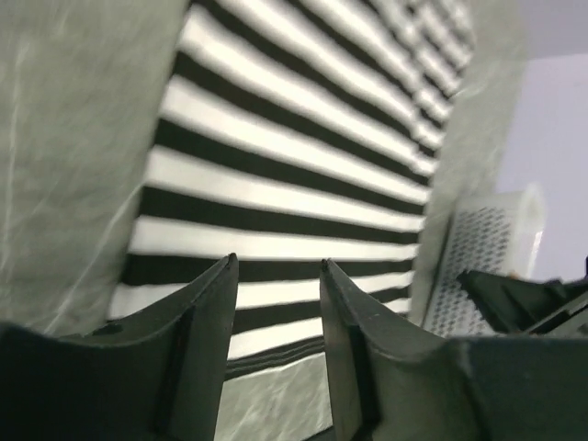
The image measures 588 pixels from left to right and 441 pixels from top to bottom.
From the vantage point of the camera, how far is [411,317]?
1.763ft

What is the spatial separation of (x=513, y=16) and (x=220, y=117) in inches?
26.37

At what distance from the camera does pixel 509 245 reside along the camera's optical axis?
0.49 metres

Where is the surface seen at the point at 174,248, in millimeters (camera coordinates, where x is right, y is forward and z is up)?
(-71, 217, -15)

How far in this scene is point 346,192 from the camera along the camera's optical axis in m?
0.34

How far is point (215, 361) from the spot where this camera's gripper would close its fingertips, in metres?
0.05

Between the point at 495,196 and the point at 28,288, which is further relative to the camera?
the point at 495,196

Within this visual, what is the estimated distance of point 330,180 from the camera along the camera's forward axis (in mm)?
320

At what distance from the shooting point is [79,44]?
16.1 cm

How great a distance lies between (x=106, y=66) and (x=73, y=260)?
0.10 meters

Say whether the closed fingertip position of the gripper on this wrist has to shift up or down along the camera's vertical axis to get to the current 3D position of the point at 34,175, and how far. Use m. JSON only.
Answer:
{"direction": "up", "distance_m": 0.038}

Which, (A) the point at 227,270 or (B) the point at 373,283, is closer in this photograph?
(A) the point at 227,270

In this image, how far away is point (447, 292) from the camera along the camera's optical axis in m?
0.56

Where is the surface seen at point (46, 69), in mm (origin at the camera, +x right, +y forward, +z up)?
(-106, 154, 66)

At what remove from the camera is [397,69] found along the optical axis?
36.9 centimetres

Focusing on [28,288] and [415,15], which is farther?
[415,15]

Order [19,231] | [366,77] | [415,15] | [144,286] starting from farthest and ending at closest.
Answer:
[415,15] → [366,77] → [144,286] → [19,231]

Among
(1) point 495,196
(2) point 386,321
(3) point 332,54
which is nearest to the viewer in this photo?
(2) point 386,321

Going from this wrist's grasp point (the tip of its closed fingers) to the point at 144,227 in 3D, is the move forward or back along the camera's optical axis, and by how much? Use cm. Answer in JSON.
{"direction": "forward", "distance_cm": 5.1}

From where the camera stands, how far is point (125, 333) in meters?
0.07

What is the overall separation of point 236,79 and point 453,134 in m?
0.40

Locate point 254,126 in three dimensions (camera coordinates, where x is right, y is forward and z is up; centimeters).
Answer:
(-2.6, 24.5, 6.6)

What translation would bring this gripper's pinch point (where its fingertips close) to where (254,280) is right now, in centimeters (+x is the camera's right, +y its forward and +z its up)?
(-2.3, 12.4, -2.6)

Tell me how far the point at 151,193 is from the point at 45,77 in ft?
0.23

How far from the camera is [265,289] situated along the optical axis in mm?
285

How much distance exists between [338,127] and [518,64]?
63.0 centimetres

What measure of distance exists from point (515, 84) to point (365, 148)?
58.6cm
